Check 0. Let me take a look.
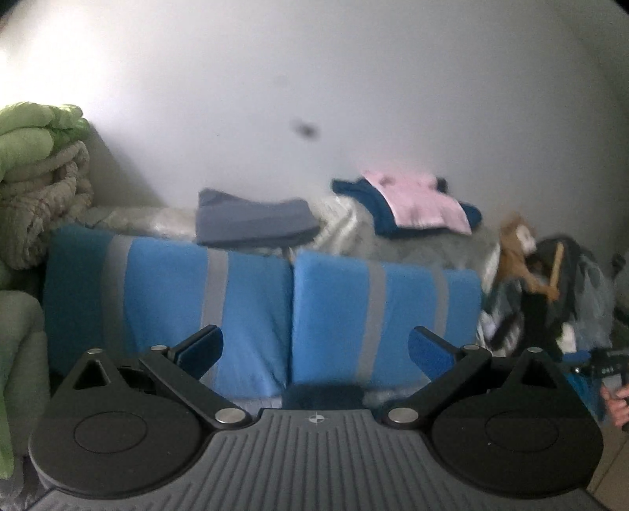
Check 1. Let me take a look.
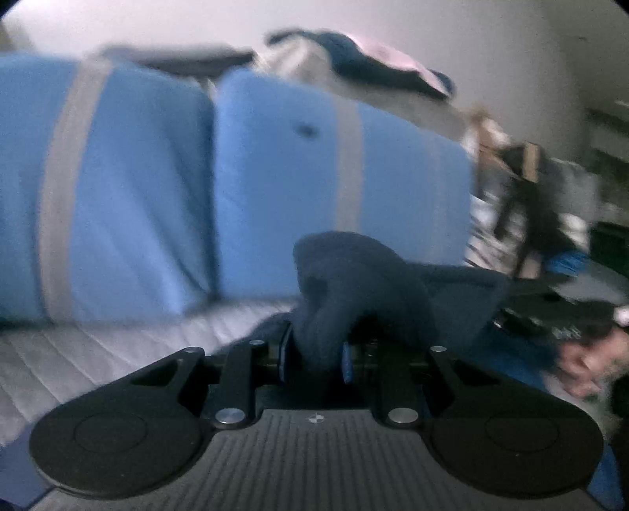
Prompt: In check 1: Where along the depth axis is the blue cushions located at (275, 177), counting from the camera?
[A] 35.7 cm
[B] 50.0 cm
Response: [A]

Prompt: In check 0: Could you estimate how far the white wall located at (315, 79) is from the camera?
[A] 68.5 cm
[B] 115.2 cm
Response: [A]

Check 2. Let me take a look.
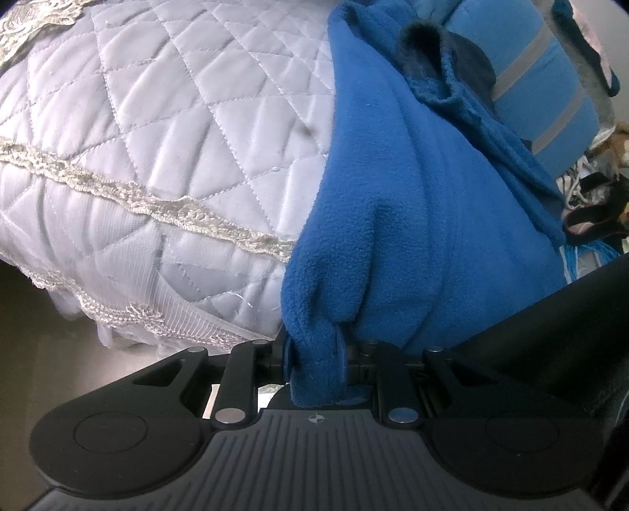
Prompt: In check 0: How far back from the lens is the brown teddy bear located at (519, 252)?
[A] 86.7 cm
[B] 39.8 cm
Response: [A]

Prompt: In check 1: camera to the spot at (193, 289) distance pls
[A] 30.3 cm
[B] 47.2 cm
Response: [A]

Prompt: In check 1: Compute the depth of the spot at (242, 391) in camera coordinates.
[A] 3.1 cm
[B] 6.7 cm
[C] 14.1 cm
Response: [B]

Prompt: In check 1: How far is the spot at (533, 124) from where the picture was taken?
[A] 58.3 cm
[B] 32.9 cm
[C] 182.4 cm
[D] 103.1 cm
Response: [D]

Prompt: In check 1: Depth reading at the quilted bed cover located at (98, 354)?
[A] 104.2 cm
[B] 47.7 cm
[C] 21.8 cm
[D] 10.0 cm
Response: [C]

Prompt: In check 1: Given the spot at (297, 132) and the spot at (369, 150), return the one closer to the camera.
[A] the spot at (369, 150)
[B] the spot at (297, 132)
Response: [B]

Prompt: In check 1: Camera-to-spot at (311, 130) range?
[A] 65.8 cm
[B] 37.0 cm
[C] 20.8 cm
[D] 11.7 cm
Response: [B]

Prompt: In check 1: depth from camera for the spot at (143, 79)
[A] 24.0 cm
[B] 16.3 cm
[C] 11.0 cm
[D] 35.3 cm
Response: [A]

